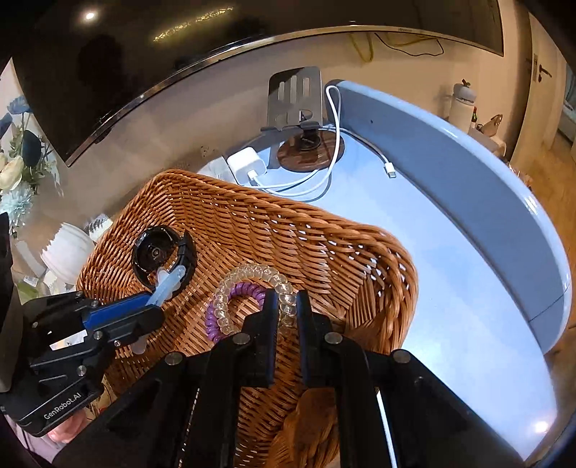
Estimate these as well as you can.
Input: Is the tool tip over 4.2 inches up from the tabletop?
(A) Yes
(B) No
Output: (B)
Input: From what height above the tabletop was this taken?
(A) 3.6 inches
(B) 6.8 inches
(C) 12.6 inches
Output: (B)
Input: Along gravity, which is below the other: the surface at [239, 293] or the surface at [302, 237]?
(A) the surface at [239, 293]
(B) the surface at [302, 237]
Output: (A)
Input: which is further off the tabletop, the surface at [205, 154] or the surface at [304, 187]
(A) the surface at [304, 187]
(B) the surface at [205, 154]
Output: (B)
